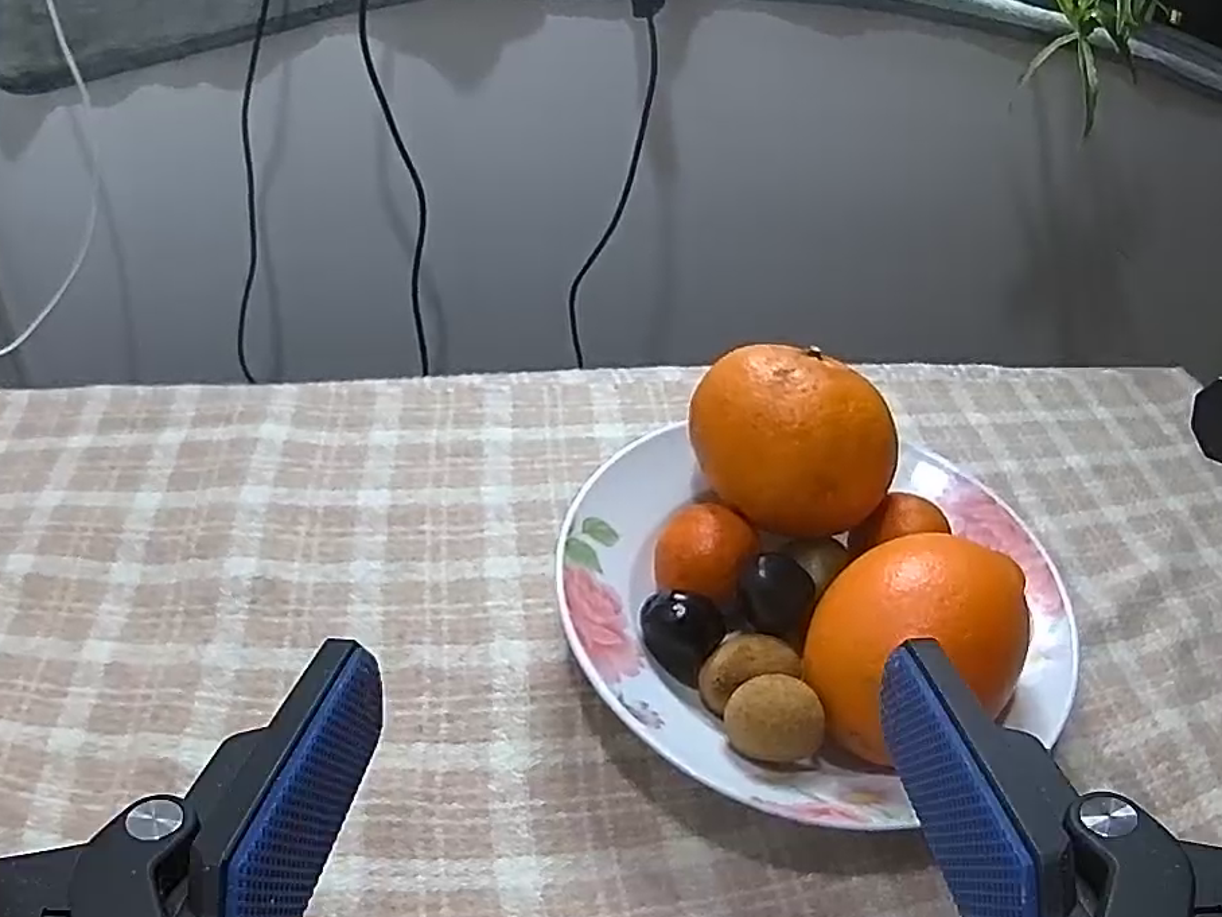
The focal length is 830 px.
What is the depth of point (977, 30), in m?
0.492
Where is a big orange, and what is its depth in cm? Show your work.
Location: (794, 435)
Endpoints: (690, 401), (890, 484)
Apparent size = sqrt((890 - 690)^2 + (484 - 401)^2) = 217 px
True size ≈ 7.2 cm
Depth = focal length * true size / apparent size = 830 * 7.2 / 217 = 27.5 cm
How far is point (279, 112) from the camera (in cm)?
45.0
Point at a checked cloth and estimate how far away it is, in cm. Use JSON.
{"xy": [108, 614], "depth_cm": 24.8}
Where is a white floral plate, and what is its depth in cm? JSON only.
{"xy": [599, 614], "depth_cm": 24.9}
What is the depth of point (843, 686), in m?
0.215
